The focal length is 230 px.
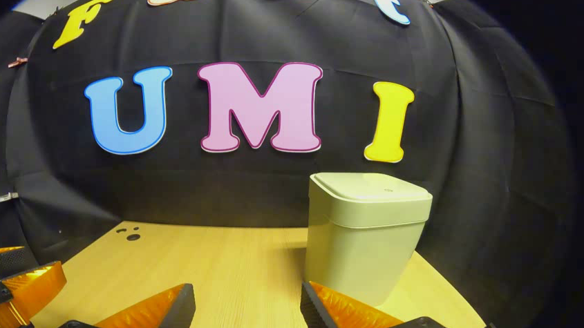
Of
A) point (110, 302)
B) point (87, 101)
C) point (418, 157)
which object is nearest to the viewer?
point (110, 302)

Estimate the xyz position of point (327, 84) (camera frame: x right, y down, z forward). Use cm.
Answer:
(11.7, -27.0, 62.4)

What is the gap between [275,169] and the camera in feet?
2.275

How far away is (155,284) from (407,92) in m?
1.004

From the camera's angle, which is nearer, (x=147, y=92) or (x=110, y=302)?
(x=110, y=302)

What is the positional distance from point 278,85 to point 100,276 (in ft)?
2.664

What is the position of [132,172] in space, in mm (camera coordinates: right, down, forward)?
(-543, 15, 622)

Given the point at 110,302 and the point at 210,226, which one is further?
the point at 210,226

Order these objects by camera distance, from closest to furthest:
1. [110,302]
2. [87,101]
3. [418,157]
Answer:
[110,302], [87,101], [418,157]

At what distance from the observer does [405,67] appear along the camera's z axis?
63.3 centimetres

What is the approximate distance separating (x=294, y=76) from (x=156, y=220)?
31.58 inches

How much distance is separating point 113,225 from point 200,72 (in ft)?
2.606

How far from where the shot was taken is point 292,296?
1.434 feet

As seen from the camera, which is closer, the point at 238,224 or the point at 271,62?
the point at 271,62

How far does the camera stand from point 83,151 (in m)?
0.521

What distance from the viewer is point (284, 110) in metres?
0.629

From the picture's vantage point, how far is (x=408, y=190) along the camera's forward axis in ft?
1.231

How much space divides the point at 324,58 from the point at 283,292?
73.4 centimetres

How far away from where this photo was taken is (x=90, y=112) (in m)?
0.486

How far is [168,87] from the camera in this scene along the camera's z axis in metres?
0.549

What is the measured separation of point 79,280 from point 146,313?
609mm

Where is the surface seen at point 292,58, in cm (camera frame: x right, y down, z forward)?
(1.7, -35.4, 58.8)

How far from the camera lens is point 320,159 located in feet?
2.296
